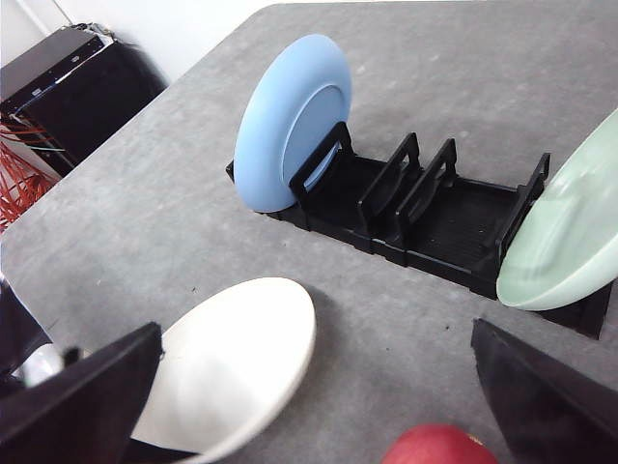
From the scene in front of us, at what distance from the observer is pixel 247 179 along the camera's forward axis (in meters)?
0.427

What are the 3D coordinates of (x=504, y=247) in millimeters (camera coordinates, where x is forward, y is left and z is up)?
(356, -152, -14)

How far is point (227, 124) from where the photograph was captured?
75.3 centimetres

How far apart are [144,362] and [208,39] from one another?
4.674 feet

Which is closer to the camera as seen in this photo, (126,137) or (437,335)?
(437,335)

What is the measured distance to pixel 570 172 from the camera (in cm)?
39.0

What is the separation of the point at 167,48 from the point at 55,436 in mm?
1708

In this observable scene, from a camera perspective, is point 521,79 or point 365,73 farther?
point 365,73

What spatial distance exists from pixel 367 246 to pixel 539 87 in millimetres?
300

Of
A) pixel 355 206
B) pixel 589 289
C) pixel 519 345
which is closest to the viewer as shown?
pixel 519 345

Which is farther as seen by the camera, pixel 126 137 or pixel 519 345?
pixel 126 137

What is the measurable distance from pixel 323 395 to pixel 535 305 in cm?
19.6

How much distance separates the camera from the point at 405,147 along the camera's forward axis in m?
0.453

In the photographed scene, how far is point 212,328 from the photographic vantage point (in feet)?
1.535

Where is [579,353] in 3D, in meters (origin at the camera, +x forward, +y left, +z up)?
(0.338, -0.202, -0.094)

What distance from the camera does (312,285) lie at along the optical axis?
18.51 inches

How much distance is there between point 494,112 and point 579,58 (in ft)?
0.423

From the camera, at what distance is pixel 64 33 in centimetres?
178.8

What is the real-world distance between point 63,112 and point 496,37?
1530 millimetres

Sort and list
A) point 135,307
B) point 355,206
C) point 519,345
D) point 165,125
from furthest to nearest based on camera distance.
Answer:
point 165,125
point 135,307
point 355,206
point 519,345

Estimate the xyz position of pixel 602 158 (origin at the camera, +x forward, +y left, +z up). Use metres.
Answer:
(0.366, -0.237, 0.061)

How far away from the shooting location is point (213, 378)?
0.429 m

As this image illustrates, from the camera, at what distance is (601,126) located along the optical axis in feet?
1.215
